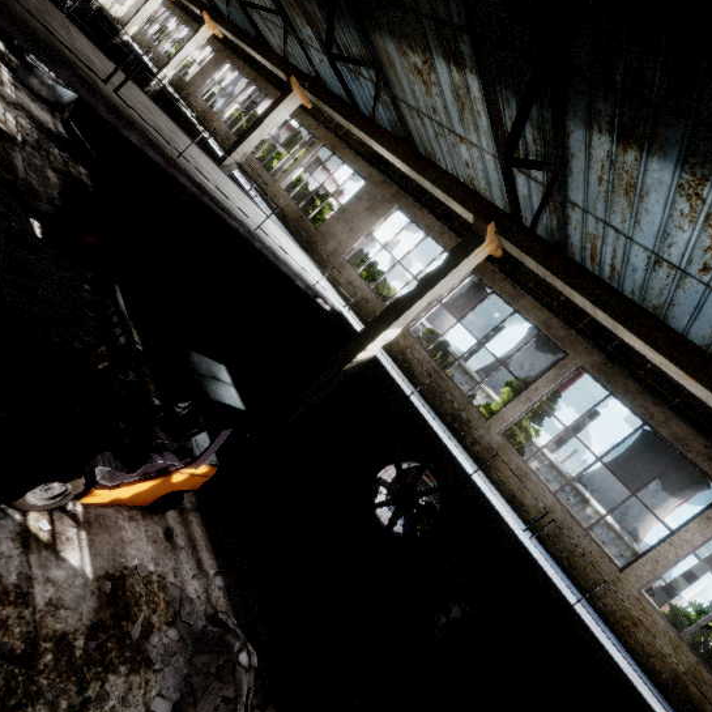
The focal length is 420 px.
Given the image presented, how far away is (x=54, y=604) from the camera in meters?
4.74

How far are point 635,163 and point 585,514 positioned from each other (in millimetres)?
48224

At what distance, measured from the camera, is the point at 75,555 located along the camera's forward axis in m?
5.31

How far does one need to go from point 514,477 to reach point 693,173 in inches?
271

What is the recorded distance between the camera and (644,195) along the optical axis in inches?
283

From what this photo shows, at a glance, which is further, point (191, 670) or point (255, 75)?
point (255, 75)

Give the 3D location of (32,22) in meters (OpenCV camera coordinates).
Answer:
(-3.91, -4.02, 5.15)

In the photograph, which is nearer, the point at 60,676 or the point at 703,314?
the point at 60,676

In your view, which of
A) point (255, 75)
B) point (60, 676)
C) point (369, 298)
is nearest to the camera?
point (60, 676)

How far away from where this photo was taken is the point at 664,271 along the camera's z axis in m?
8.20

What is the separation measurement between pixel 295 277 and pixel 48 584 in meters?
6.71

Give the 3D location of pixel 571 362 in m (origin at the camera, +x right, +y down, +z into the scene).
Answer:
(5.33, 0.17, 10.24)

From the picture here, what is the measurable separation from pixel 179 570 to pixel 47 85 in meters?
20.5

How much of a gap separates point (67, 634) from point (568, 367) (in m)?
10.5

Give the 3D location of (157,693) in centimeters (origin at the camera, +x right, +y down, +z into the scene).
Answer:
(-232, 395, 490)

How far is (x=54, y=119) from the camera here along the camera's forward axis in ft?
56.5

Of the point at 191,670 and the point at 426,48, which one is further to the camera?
the point at 426,48

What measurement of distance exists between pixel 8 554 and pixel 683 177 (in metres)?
10.2

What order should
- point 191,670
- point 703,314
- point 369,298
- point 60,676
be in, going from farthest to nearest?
point 369,298, point 703,314, point 191,670, point 60,676

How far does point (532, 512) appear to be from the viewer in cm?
949

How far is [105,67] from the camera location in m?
7.68

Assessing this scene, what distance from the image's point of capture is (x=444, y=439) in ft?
29.0

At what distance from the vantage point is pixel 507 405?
34.7 ft
